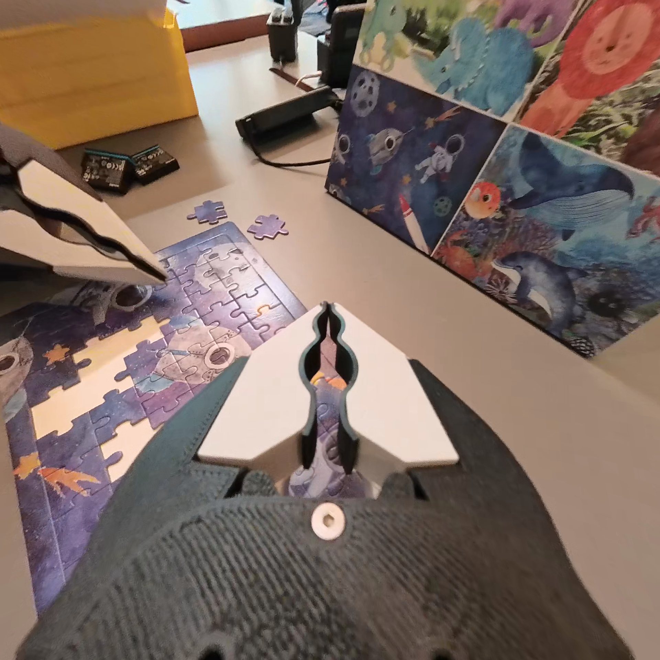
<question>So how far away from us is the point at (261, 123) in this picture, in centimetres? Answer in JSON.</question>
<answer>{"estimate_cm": 33.6}</answer>
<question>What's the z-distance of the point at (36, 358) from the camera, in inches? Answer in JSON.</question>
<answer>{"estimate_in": 8.2}</answer>
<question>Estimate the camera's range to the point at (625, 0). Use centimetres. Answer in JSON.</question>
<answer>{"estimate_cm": 14.3}</answer>
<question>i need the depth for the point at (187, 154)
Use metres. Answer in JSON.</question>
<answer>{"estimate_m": 0.354}</answer>
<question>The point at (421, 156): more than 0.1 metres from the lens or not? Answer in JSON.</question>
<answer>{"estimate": true}</answer>
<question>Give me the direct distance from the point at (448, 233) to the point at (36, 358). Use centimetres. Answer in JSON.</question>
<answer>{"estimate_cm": 34.6}</answer>
